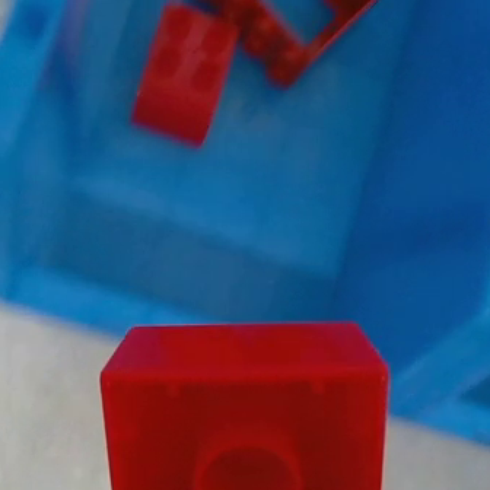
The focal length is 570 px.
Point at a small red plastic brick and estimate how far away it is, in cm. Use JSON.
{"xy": [193, 43], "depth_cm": 23.0}
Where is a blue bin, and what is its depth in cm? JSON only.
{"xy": [394, 193], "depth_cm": 23.9}
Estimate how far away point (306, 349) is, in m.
0.070
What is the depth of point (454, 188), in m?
0.197
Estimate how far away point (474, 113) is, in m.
0.198
